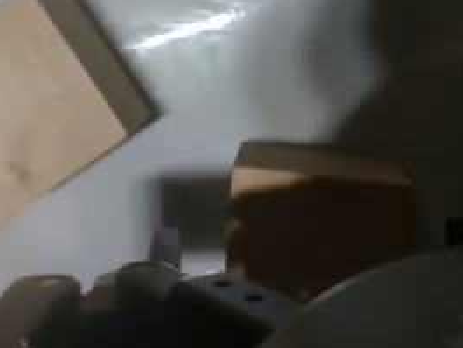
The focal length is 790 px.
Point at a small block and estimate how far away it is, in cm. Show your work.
Position in the image: (322, 201)
Edge pixels: (232, 217), (413, 230)
Apparent size = √((413 − 232)² + (230 − 217)²) = 181 px
True size ≈ 4.7 cm
Distance from the camera = focal length × true size / apparent size = 790 × 4.7 / 181 = 20.5 cm
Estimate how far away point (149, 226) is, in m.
0.265
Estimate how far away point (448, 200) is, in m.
0.254
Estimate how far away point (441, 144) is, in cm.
25.3
